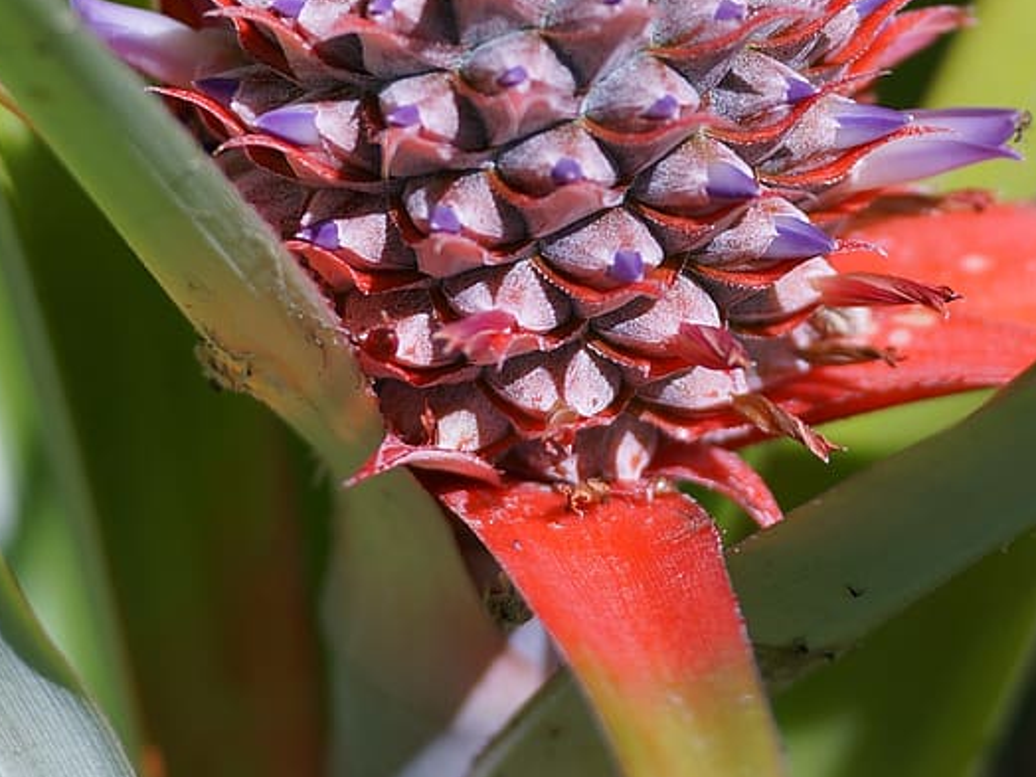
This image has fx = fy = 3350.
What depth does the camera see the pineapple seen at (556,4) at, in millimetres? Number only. 340
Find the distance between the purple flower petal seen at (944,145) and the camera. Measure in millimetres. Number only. 367
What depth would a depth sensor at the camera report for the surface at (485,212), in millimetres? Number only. 339
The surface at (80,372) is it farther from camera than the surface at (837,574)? Yes
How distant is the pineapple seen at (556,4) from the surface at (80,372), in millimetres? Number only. 101
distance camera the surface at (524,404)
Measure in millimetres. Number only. 345
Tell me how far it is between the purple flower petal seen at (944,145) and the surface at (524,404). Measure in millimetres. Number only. 56
